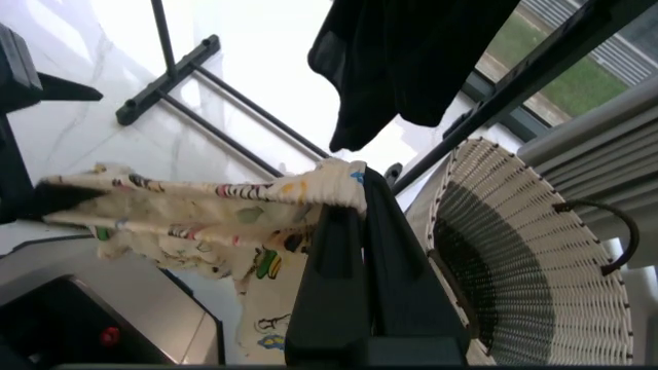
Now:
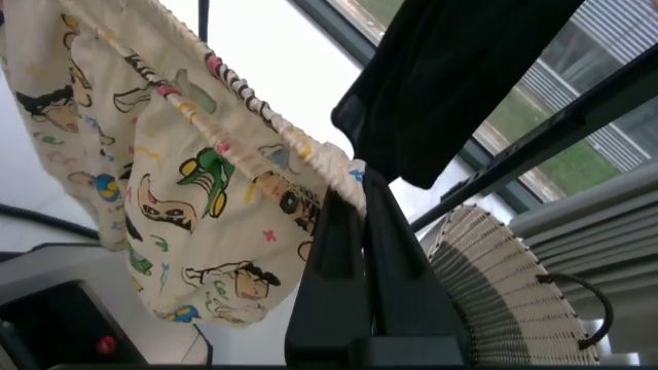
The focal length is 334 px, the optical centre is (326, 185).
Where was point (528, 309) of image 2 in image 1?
[546, 240]
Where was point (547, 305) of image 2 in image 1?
[566, 234]
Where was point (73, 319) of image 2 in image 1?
[70, 315]
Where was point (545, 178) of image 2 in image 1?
[547, 102]
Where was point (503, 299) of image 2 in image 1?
[518, 233]
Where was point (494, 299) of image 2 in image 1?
[508, 234]
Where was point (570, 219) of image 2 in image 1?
[582, 140]
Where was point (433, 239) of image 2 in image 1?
[439, 182]
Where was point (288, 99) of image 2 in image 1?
[266, 50]
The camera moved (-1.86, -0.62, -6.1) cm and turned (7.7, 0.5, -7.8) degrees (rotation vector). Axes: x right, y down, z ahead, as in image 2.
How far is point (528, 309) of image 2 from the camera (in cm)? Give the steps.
Match in image 1: (546, 240)
Lens distortion: small
Corrected for the turn = (546, 240) rotated by (-7.7, -0.5, 7.8) degrees = (537, 317)
Parallax in x = 537 - 528 = 9 px, too small to triangulate
Depth ≈ 85.8 cm
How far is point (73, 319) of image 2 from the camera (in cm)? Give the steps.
Match in image 1: (70, 315)
Lens distortion: small
Corrected for the turn = (70, 315) rotated by (-7.7, -0.5, 7.8) degrees = (31, 331)
Parallax in x = 31 - 73 = -42 px
Pixels from centre = 31 - 326 = -295 px
Depth = (focal length · move right - pixels from centre · move ahead) / parallax = (334 · (-1.86) - (-295) · (-6.1)) / (-42) = (-621.24 - 1799.5) / (-42) = -2420.74 / (-42) = 57.6 cm
